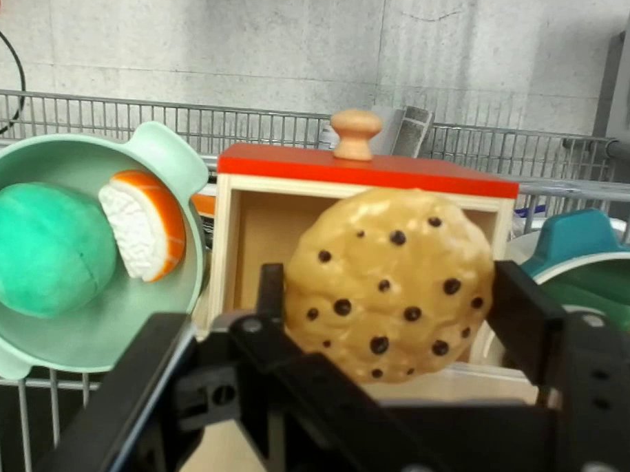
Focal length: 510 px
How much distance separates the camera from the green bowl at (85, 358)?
Looks like 25.5 centimeters.
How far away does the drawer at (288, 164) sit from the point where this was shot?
Around 18.6 centimeters.
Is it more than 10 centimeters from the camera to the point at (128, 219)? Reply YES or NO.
YES.
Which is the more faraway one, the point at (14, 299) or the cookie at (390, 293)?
The point at (14, 299) is the farther one.
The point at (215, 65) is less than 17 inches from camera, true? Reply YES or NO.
NO.
